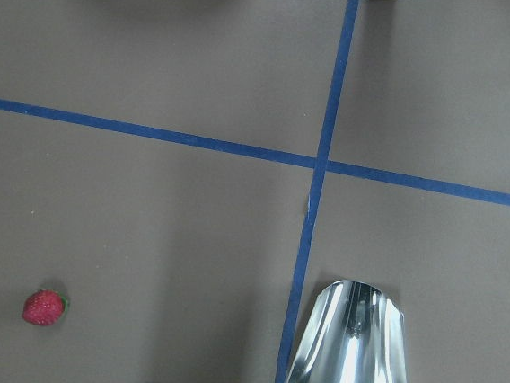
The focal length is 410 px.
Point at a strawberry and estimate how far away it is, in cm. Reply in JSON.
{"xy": [45, 306], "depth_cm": 36.4}
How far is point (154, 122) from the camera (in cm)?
38.7
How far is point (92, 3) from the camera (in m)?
0.401
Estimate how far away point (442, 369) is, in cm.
34.7
